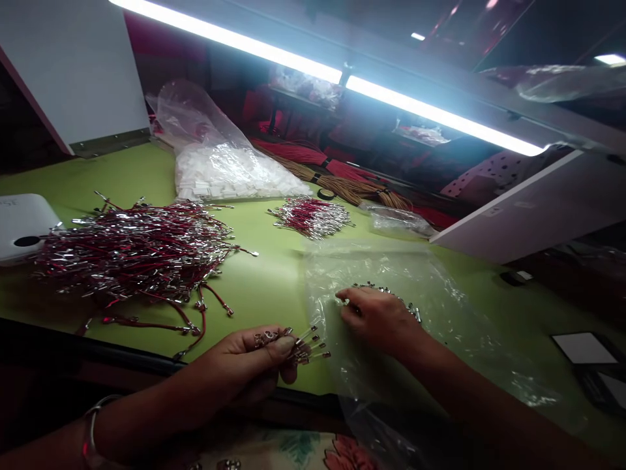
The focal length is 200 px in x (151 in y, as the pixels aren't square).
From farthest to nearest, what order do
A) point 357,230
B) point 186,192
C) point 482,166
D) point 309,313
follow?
1. point 482,166
2. point 357,230
3. point 186,192
4. point 309,313

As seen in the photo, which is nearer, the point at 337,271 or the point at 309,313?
the point at 309,313

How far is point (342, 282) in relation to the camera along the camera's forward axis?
375mm

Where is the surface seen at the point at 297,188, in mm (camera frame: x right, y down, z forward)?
(-42, -158, 532)

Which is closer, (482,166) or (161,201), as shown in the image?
(161,201)

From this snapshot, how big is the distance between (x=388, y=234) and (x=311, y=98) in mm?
1996

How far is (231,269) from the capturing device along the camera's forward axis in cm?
32.4

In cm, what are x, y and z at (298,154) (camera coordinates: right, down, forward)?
(-5.2, -35.1, 68.3)

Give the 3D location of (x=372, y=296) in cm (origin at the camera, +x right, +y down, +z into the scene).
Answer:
(7.6, 10.6, 26.7)

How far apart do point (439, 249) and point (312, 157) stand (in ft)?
1.778

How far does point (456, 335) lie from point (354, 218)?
1.240 ft

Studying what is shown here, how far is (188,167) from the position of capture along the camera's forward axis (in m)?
0.405

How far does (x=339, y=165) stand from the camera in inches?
27.52

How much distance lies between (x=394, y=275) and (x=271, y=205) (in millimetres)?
338

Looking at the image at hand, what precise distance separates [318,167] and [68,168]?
2.049ft

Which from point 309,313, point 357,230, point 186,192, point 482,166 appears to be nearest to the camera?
point 309,313

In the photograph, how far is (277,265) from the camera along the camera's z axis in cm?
36.6

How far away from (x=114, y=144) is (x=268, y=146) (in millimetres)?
411

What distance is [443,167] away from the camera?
1877 mm

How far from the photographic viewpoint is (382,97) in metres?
0.264

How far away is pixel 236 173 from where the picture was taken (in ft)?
1.390

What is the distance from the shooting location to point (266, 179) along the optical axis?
0.463 metres
